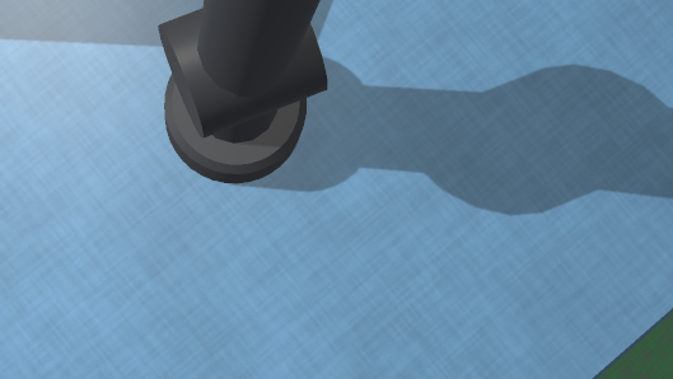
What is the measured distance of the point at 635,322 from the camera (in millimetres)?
819

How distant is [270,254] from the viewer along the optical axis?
0.806m

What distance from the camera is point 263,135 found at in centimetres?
78.1

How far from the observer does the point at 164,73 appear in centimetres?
81.7

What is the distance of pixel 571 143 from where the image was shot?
32.76 inches

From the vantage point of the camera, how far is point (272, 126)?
0.782 meters

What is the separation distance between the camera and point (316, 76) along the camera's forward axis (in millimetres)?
684

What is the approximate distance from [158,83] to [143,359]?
0.144m

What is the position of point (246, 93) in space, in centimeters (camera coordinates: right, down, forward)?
(-3.9, -4.1, 66.9)

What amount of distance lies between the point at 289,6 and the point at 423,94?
320 mm

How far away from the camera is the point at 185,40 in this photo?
0.670 metres

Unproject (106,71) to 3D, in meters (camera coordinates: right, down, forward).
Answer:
(-0.121, -0.062, 0.815)

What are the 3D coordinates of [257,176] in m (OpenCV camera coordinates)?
(-0.040, -0.007, 0.798)

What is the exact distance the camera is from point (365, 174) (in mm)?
818
